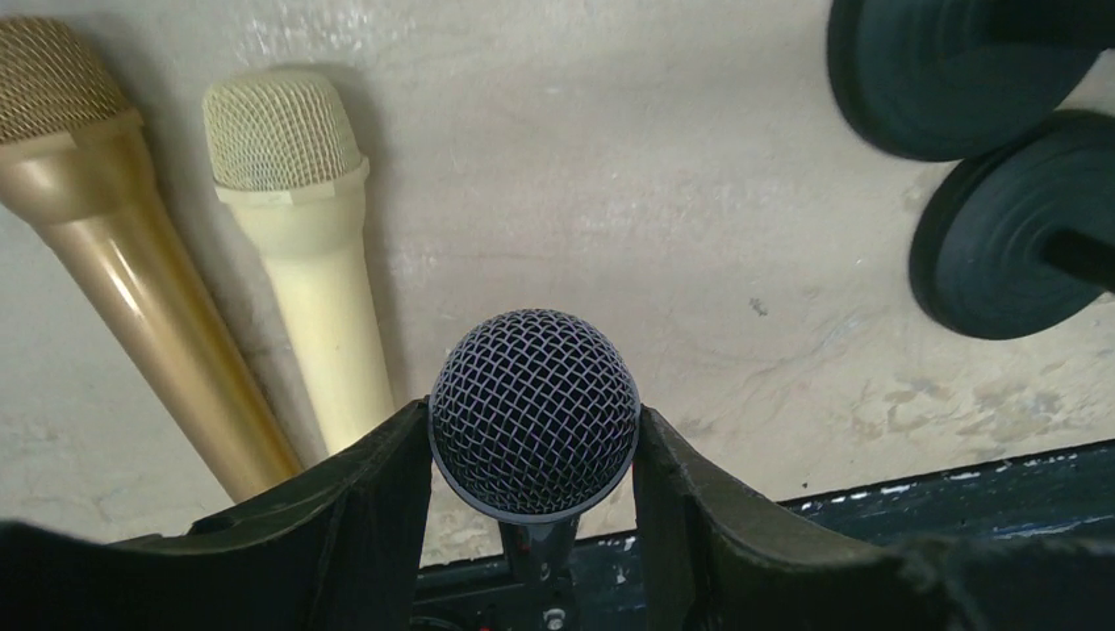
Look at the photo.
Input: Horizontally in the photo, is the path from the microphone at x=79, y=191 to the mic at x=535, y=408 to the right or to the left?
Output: Right
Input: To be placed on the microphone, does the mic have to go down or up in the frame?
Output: Up
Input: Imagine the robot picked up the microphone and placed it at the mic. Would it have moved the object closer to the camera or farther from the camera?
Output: Closer
